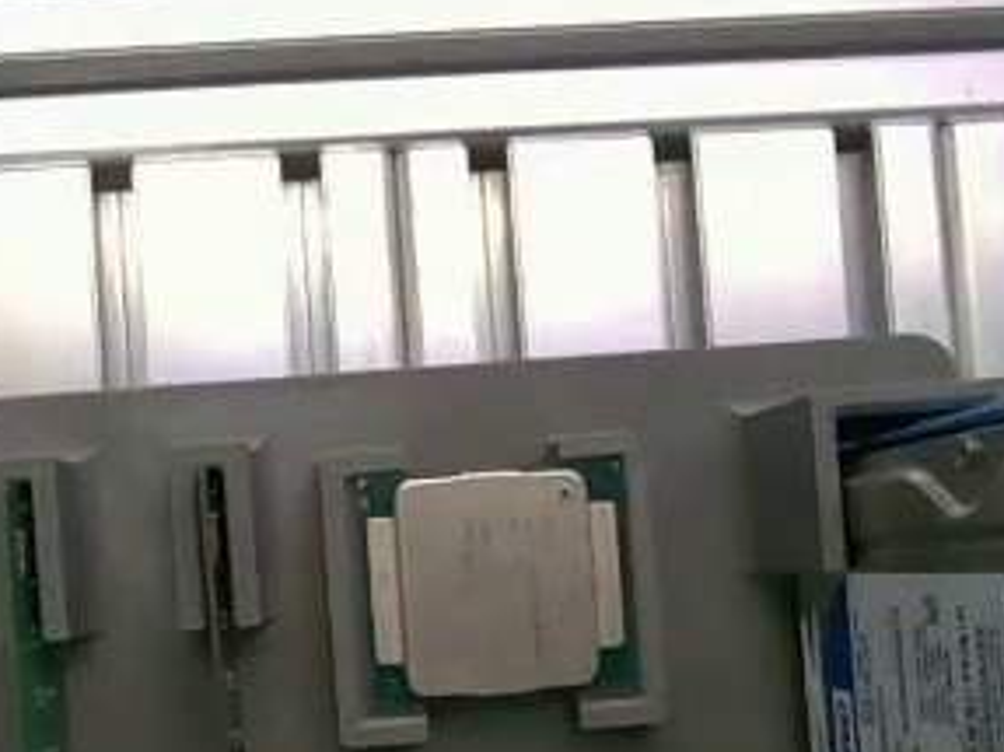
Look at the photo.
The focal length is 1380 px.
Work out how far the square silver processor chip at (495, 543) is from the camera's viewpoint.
269 mm.

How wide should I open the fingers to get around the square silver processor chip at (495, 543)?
38 mm.

